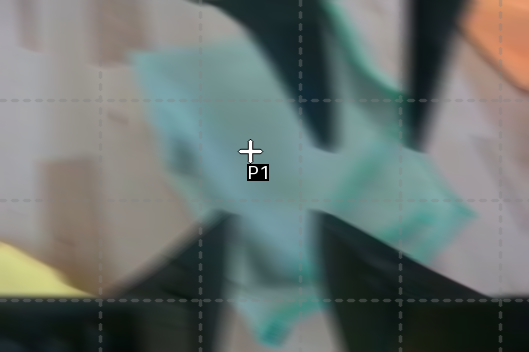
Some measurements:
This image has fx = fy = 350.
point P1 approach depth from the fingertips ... 13.2 cm
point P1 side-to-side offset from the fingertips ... Left by 0.4 cm
